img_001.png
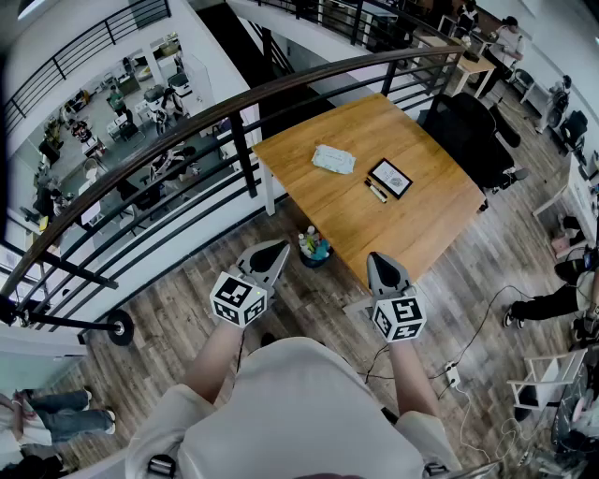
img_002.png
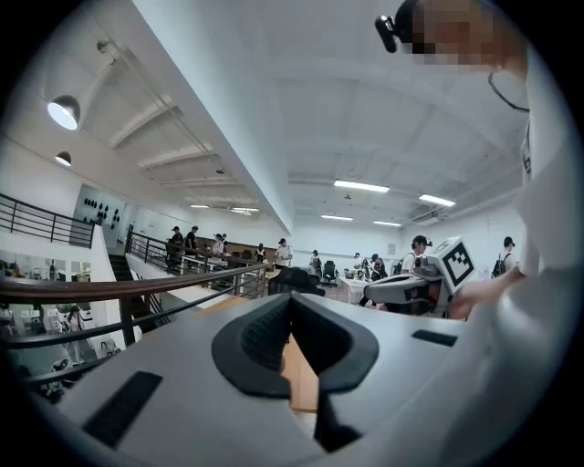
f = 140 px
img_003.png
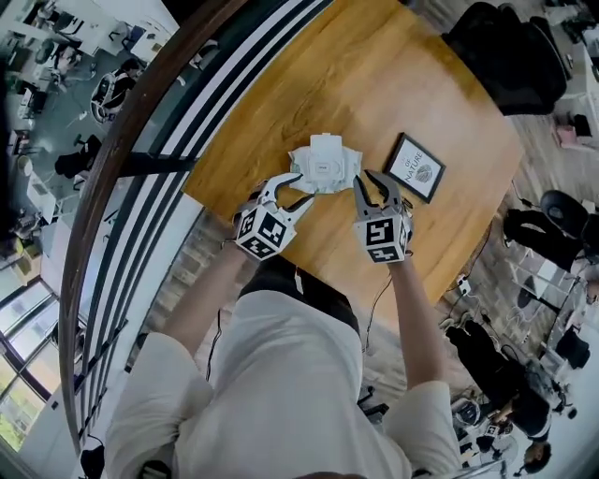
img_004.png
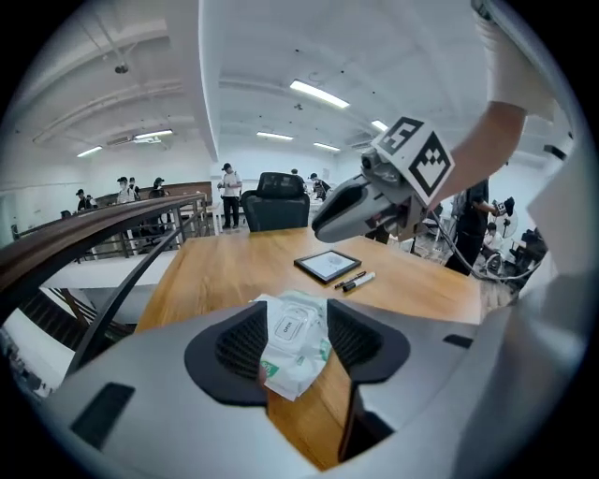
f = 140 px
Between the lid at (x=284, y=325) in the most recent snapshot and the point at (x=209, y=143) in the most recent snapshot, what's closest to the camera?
The lid at (x=284, y=325) in the most recent snapshot is nearer.

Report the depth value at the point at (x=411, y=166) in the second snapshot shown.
The point at (x=411, y=166) in the second snapshot shown sits about 2.64 meters away.

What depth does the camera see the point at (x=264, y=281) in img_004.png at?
It's 0.38 meters away.

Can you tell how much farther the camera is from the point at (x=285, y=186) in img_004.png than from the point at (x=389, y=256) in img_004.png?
0.40 meters.

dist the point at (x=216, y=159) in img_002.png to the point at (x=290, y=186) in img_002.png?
About 2.43 meters.

